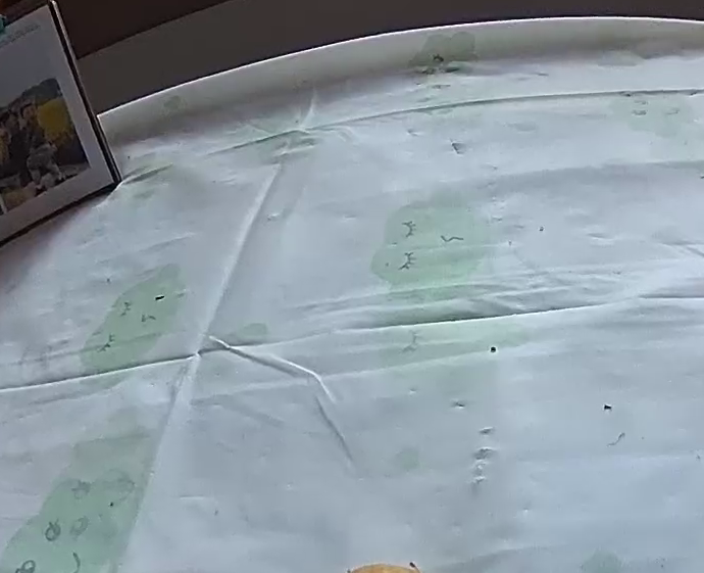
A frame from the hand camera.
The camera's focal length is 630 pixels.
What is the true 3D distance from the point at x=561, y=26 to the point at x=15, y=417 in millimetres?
Approximately 397mm.
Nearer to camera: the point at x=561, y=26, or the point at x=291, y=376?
I'd say the point at x=291, y=376.
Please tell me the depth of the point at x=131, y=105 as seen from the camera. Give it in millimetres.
Roughly 462mm.
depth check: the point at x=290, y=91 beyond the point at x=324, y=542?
Yes
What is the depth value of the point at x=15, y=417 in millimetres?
The camera is 222mm from the point at x=15, y=417.
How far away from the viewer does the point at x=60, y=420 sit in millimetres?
Maybe 211mm.
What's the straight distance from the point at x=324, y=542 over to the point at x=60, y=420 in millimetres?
They're about 124mm apart.
